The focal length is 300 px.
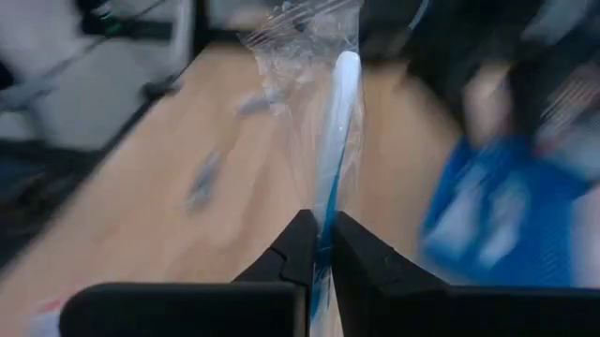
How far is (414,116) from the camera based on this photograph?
0.439m

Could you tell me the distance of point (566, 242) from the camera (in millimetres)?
245

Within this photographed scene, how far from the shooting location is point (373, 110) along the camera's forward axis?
0.449 meters

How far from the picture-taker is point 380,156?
38.2 centimetres

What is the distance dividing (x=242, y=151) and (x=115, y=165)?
0.154 m

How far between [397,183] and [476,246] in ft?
0.342

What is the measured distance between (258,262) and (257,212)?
25.9cm

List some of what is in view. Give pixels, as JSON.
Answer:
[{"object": "clear wrapper", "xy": [339, 122]}]

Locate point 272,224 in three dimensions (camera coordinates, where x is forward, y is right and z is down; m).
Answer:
(0.313, -0.026, 0.055)

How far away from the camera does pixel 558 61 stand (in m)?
0.187

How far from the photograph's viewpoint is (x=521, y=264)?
0.261 meters

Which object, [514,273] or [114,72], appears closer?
[514,273]

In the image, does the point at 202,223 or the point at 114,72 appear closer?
the point at 202,223

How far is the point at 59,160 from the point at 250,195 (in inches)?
9.05

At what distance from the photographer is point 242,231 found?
307mm

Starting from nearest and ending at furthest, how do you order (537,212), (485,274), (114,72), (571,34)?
(571,34) → (485,274) → (537,212) → (114,72)

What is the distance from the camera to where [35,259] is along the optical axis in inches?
11.18

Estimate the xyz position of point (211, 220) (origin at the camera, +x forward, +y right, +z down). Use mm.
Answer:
(315, -89, 52)
